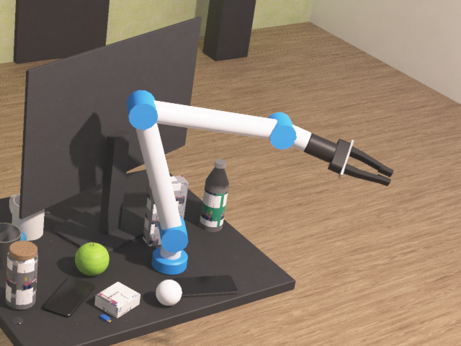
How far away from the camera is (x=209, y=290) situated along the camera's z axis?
97.25 inches

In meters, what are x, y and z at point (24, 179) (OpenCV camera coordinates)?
(-0.461, 0.014, 2.317)

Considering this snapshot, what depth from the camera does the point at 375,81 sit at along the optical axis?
5542 mm

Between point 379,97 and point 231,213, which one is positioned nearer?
point 231,213

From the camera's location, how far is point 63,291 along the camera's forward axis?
2.384 m

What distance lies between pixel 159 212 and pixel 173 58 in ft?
1.341

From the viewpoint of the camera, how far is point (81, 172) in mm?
2479

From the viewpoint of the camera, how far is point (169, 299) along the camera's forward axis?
7.785ft

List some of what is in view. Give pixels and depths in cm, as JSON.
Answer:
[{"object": "box", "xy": [117, 300], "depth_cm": 234.7}, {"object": "monitor", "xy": [98, 128], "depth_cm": 246.5}]

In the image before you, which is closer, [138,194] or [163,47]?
[163,47]

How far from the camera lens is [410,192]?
4.470 metres

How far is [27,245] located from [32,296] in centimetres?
12.0

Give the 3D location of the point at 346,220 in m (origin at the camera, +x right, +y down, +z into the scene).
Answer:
(0.469, 0.193, 4.179)

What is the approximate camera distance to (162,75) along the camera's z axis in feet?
8.507

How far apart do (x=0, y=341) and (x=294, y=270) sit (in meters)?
1.128

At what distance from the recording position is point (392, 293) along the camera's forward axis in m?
3.761

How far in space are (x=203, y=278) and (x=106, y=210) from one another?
0.304 m

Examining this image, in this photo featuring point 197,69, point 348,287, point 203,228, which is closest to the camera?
point 203,228
